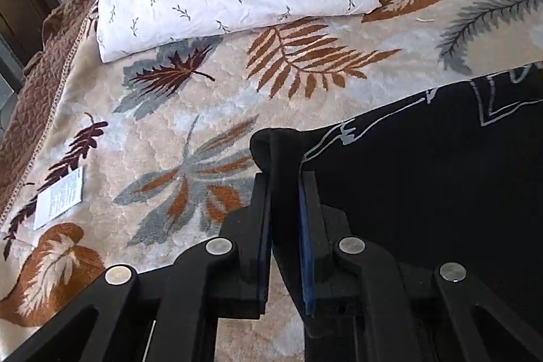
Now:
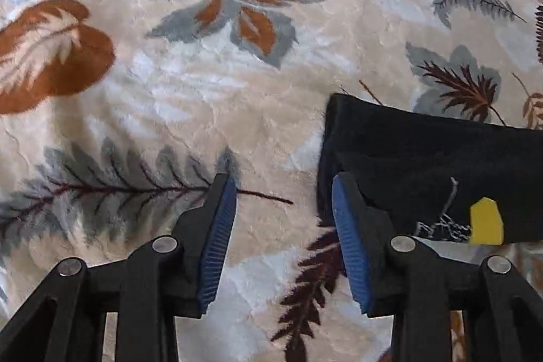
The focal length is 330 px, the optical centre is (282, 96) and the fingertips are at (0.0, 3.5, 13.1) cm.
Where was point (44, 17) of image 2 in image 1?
[50, 244]
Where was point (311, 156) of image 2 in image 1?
[295, 337]
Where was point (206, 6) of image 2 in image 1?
[176, 197]
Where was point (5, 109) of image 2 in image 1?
[37, 321]
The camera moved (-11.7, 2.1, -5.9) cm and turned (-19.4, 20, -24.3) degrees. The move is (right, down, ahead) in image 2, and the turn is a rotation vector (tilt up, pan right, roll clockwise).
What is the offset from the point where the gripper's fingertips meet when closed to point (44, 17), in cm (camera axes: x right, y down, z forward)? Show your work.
Same point in image 1: (50, 244)
Lens distortion: too large to triangulate
Estimated depth: about 21.5 cm
Right of the camera: about -19.7 cm
Down from the camera: about -6.5 cm
From the fingertips = (right, down, depth) - fingertips = (-19.7, -6.5, 21.5) - (0.0, 3.5, 13.1) = (-19.7, -10.0, 8.4) cm
Between the fingers? no
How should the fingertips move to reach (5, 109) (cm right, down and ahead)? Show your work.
Same point in image 1: (37, 321)
Lens distortion: too large to triangulate
Estimated depth: about 17.5 cm
Right of the camera: about -20.0 cm
Down from the camera: about 0.9 cm
From the fingertips = (right, down, depth) - fingertips = (-20.0, 0.9, 17.5) - (0.0, 3.5, 13.1) = (-20.0, -2.6, 4.4) cm
Between the fingers? no
